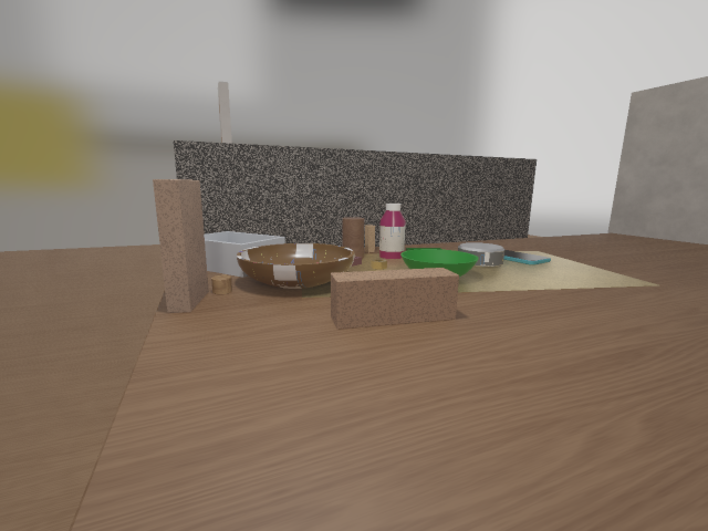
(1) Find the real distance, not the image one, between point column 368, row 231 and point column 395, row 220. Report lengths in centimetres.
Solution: 9
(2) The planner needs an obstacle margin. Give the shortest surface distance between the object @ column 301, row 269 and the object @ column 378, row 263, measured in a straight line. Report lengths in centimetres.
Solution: 7
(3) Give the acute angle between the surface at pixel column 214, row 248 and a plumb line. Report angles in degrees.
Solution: 1
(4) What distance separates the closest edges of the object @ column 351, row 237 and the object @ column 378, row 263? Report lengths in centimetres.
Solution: 6
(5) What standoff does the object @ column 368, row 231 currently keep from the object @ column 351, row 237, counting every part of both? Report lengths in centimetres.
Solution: 5
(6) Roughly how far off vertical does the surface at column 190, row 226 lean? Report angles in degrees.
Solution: 0
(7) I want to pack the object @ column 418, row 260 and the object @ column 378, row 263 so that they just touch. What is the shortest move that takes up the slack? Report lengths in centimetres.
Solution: 4
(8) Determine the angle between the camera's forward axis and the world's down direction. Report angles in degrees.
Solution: 77
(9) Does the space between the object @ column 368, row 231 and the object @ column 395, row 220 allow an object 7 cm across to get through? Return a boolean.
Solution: false
